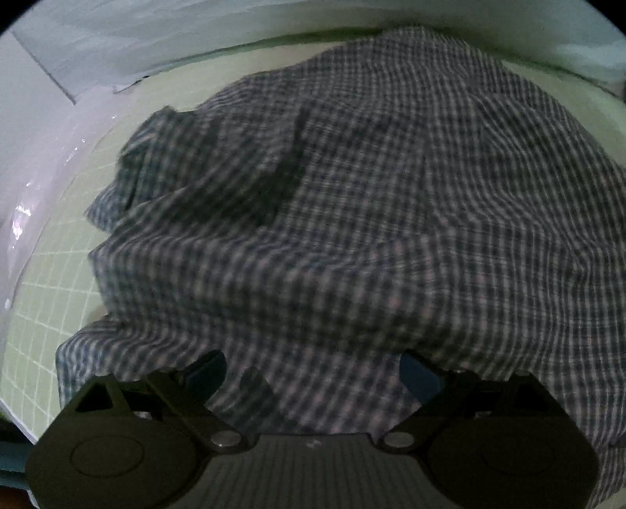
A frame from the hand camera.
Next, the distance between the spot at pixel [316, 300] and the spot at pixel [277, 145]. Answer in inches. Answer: 5.6 in.
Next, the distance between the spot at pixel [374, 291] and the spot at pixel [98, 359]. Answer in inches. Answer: 7.8 in.
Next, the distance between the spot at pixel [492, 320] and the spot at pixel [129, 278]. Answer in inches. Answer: 9.1 in.
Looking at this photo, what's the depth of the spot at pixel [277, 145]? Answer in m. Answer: 0.216 m.
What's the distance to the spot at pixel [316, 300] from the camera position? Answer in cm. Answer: 15.0 cm.
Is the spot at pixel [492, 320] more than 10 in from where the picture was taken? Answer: No.
